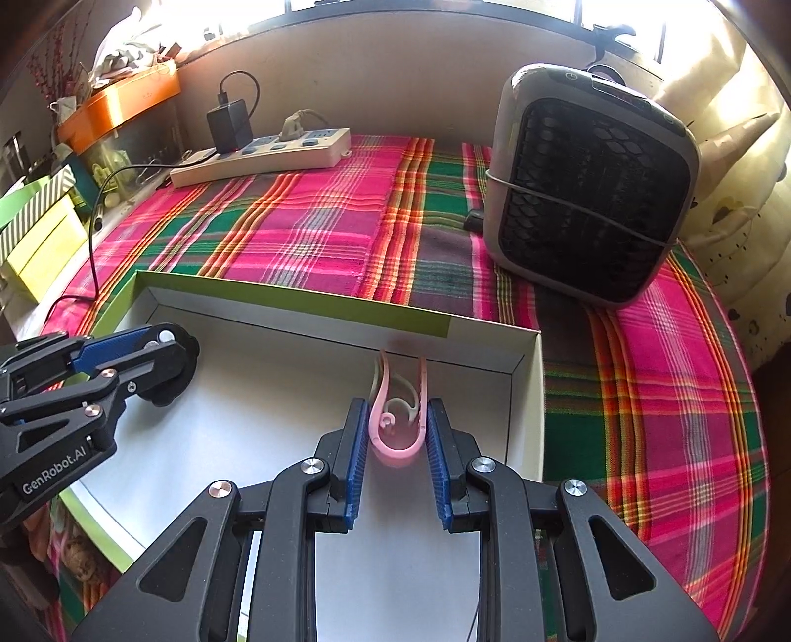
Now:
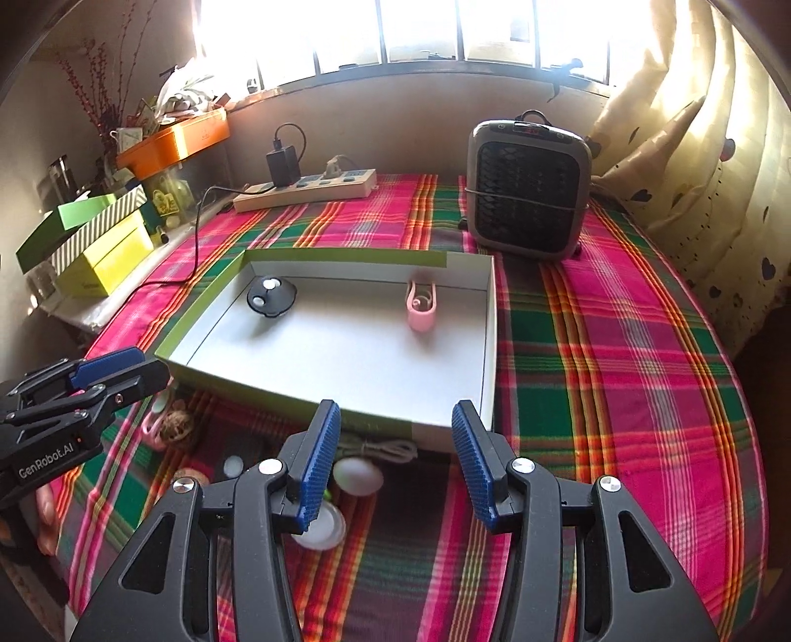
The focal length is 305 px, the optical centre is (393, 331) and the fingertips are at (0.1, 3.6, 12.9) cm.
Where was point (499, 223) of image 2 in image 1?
[539, 242]
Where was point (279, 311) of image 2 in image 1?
[165, 394]
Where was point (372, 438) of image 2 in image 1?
out of view
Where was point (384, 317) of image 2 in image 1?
[330, 414]
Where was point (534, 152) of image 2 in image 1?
[619, 133]
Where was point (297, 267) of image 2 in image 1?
[209, 303]
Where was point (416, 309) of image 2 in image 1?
[385, 440]
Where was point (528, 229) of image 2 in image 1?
[583, 258]
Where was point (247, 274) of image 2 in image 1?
[148, 302]
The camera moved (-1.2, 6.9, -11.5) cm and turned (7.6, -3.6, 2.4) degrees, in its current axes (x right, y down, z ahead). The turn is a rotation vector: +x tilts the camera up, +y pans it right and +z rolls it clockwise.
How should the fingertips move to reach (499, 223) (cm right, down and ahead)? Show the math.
Same point in image 1: (539, 242)
Lens distortion: noticeable, but triangulation still works here
Corrected for the turn = (539, 242) rotated by (-7.6, 3.6, -2.4) degrees = (555, 276)
Disparity in x = 555 - 499 = 56 px
Pixels from centre = 555 - 393 = 162 px
Depth = (focal length * move right - pixels from centre * move ahead) / disparity = (305 * (-1.2) - 162 * (-11.5)) / 56 = (-366 - (-1863)) / 56 = 1497 / 56 = 26.7 cm
Right of the camera: about 10.1 cm
Down from the camera: about -10.3 cm
Offset = (right, down, depth) - fingertips = (10.1, -10.3, 26.7) - (0.1, 3.6, 12.9) = (10.0, -13.9, 13.8) cm
Would the fingertips close on that exact spot? no
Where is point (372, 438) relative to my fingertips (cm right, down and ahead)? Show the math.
Same point in image 1: out of view, so can't triangulate
Depth by eye: about 15.4 cm
Right of the camera: about -1.1 cm
Down from the camera: about 5.7 cm
Offset = (right, down, depth) - fingertips = (-1.1, 5.7, 15.4) - (0.1, 3.6, 12.9) = (-1.2, 2.1, 2.5) cm
Would the fingertips close on that exact spot? no
